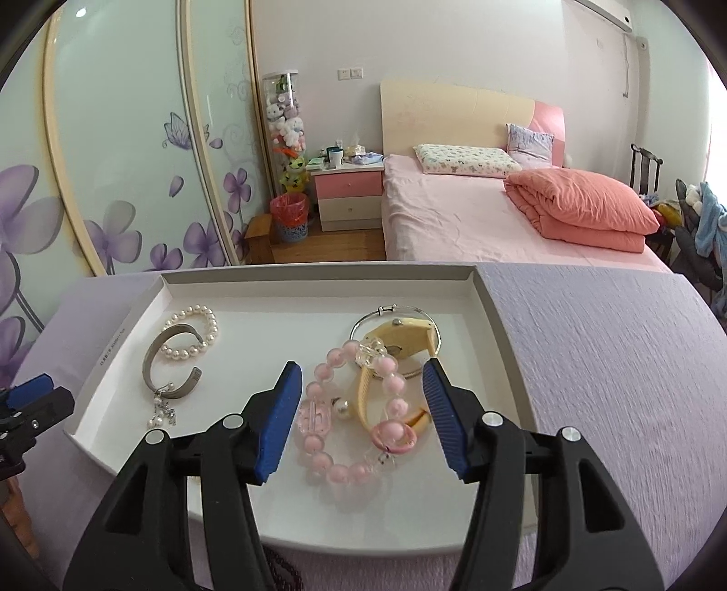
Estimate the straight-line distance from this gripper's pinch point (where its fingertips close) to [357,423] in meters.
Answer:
0.055

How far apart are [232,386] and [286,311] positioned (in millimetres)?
85

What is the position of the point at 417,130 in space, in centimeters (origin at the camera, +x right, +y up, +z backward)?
(38.9, 115.9, -171.1)

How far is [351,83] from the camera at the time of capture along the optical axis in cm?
156.7

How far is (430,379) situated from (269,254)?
1.640 metres

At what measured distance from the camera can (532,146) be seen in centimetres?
155.1

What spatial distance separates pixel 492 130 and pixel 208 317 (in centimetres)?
217.5

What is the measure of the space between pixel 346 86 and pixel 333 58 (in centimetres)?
25.1

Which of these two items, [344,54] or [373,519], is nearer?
[373,519]

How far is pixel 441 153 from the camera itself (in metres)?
1.533

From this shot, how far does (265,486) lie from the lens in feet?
0.426

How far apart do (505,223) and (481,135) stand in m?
1.130

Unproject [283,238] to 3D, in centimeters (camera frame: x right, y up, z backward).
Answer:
(-53.3, 37.9, -180.7)

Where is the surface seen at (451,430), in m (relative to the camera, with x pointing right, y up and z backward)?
(0.028, -0.043, -0.078)

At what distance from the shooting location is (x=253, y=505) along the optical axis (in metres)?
0.119

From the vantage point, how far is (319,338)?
0.220 meters

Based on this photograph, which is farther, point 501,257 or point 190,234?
point 190,234

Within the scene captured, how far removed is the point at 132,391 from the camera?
17.4 centimetres

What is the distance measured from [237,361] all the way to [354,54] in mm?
2113

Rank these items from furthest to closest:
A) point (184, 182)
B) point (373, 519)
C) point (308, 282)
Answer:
1. point (184, 182)
2. point (308, 282)
3. point (373, 519)

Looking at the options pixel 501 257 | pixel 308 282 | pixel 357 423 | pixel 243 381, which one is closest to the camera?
pixel 357 423

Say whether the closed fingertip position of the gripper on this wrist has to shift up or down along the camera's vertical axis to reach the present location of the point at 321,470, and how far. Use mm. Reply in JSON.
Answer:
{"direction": "down", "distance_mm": 63}

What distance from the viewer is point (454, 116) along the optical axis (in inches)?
63.82

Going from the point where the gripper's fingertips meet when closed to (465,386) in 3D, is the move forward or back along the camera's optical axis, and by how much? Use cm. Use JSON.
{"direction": "forward", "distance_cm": 4.8}

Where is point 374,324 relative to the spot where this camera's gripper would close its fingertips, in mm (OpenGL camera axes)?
(8, 13, -98)

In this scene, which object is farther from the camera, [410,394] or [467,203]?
[467,203]

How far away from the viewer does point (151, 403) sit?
0.552 feet
